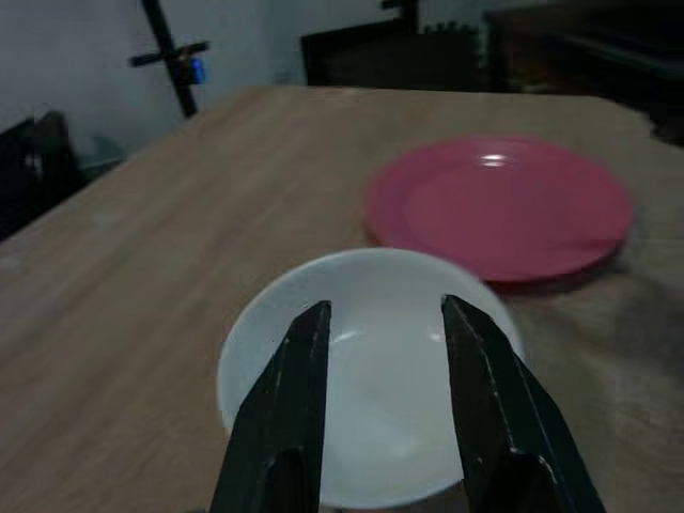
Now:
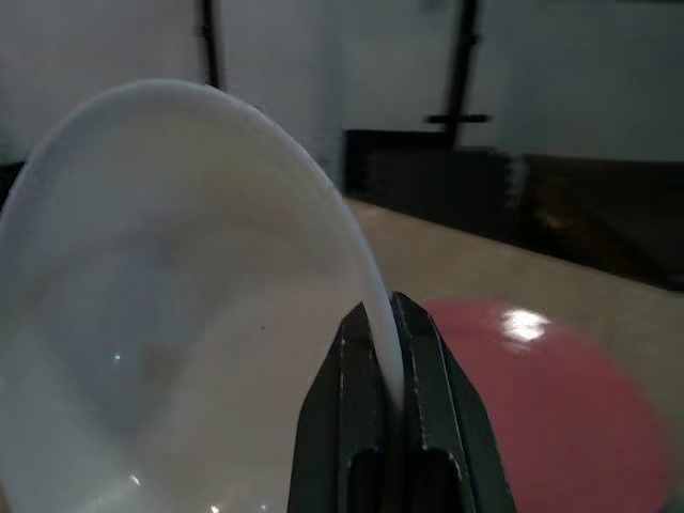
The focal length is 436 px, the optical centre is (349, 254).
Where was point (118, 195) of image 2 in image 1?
out of view
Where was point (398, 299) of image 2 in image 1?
on the gripper
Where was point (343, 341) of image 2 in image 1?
on the gripper
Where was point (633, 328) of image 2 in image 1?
[595, 129]
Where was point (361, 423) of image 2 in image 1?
on the gripper
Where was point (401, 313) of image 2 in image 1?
on the gripper
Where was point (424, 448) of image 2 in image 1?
on the gripper
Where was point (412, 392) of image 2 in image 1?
on the gripper
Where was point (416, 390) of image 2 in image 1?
on the gripper
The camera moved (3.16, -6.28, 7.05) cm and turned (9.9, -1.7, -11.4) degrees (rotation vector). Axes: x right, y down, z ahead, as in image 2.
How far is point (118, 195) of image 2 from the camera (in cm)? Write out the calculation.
In image 1: out of view, so can't triangulate
Depth ~ 12.2 cm
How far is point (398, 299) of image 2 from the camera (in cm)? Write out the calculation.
In image 1: it moves with the camera, so can't triangulate
Depth ~ 8.8 cm
